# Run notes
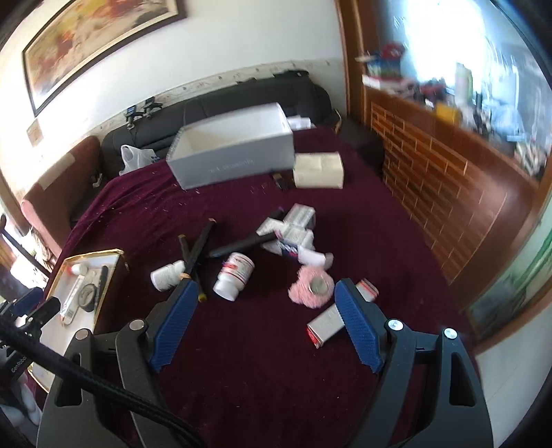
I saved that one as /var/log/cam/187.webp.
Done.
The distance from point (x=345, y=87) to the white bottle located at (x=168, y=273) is 168 cm.
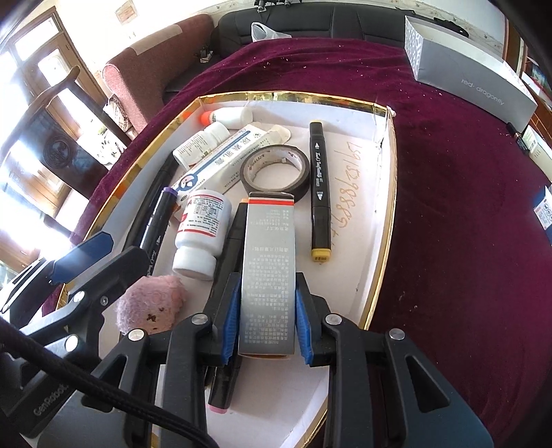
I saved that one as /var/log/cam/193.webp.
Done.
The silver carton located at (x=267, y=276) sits 11 cm from the camera.
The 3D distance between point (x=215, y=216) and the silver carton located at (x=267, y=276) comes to 6 cm.
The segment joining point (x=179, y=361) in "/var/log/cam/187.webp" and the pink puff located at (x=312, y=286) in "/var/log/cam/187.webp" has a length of 20 cm.
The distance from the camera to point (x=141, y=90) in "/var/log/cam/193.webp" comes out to 90 cm.
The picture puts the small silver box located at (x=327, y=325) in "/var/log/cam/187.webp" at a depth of 20 cm.
